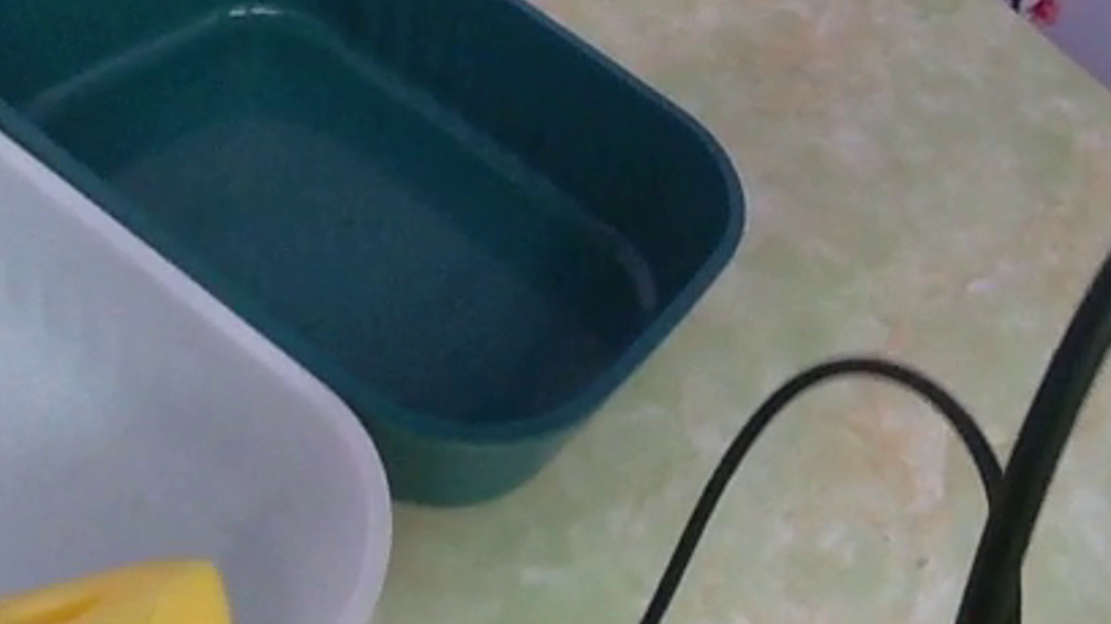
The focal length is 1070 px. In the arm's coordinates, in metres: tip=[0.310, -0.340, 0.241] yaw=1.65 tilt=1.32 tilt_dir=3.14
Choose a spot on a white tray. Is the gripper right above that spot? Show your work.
White tray: pixel (47, 410)
Going straight down, the gripper lands: below the image
Error right in the image ≈ -0.130 m
Error up in the image ≈ 0.129 m
Image right, in the arm's axes = (cos(yaw), sin(yaw)) = (cos(1.65), sin(1.65)) = (-0.079, 0.997)
Image up, in the arm's axes = (-sin(yaw), cos(yaw)) = (-0.997, -0.079)
Move = error right × image right + error up × image up = -0.130 × (-0.079, 0.997) + 0.129 × (-0.997, -0.079) = (-0.118, -0.140) m
Goal = tip + move = (0.310, -0.340) + (-0.118, -0.140) = (0.192, -0.480) m
Length of the move = √((-0.118)² + (-0.140)²) = 0.183 m
Lined up (within 0.02 m)? 0.183 ≥ 0.02, so no
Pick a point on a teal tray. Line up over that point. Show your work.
Teal tray: pixel (428, 189)
Going straight down, the gripper lands: below the image
Error right in the image ≈ -0.044 m
Error up in the image ≈ 0.246 m
Image right, in the arm's axes = (cos(yaw), sin(yaw)) = (cos(1.65), sin(1.65)) = (-0.079, 0.997)
Image up, in the arm's axes = (-sin(yaw), cos(yaw)) = (-0.997, -0.079)
Move = error right × image right + error up × image up = -0.044 × (-0.079, 0.997) + 0.246 × (-0.997, -0.079) = (-0.242, -0.063) m
Goal = tip + move = (0.310, -0.340) + (-0.242, -0.063) = (0.068, -0.403) m
Length of the move = √((-0.242)² + (-0.063)²) = 0.250 m
Lined up before the move (within 0.02 m)? 0.250 ≥ 0.02, so no
